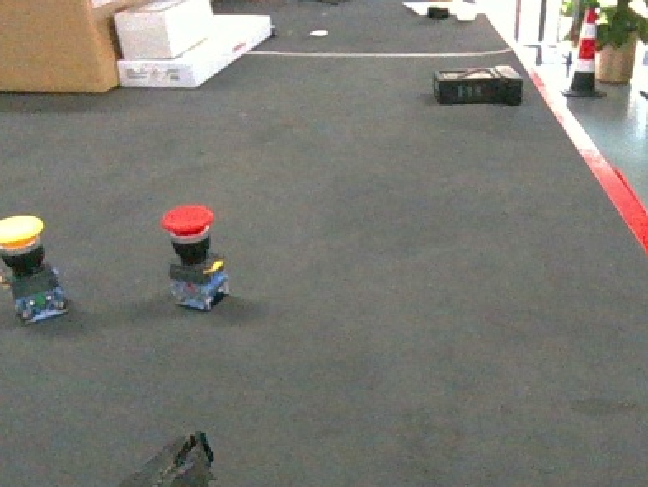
1. How far from the camera would you say the point at x=262, y=337 is? A rough figure will do. Answer in a sentence.
Seen from the camera, the point at x=262, y=337 lies at a depth of 52 cm.
2. Hey, which is nearer the camera, the point at x=211, y=94 or the point at x=629, y=413? Answer in a sentence.
Checking the point at x=211, y=94 against the point at x=629, y=413, the one with less depth is the point at x=629, y=413.
3. What's the camera's distance to the point at x=475, y=233? A rough figure will do. Answer in a sentence.
The point at x=475, y=233 is at a depth of 68 cm.
4. what's the real distance the point at x=211, y=94 to the point at x=586, y=393
A rough figure will do. Answer in a sentence.
The straight-line distance between the point at x=211, y=94 and the point at x=586, y=393 is 94 cm.
